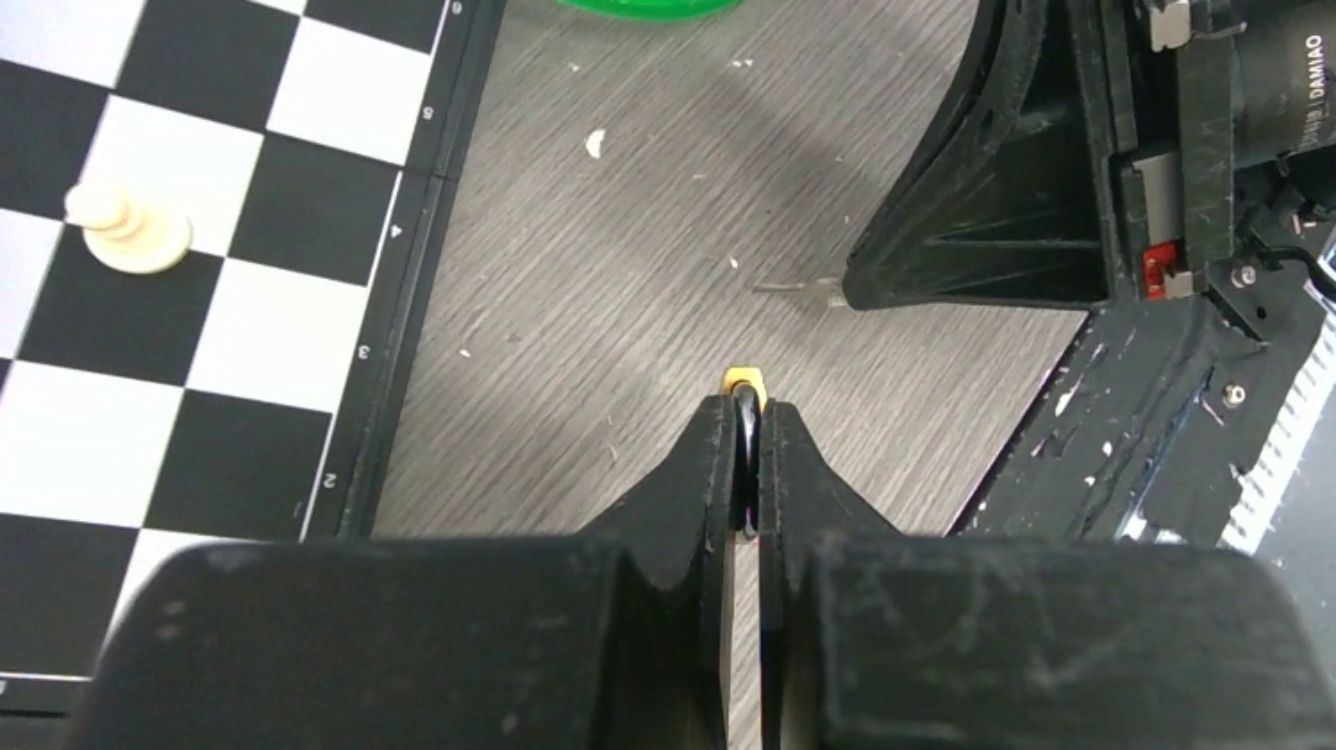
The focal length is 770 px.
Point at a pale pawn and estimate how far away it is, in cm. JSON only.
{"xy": [136, 234], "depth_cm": 19.0}
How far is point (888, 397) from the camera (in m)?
0.290
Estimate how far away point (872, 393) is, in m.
0.288
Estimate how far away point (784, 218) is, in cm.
28.6
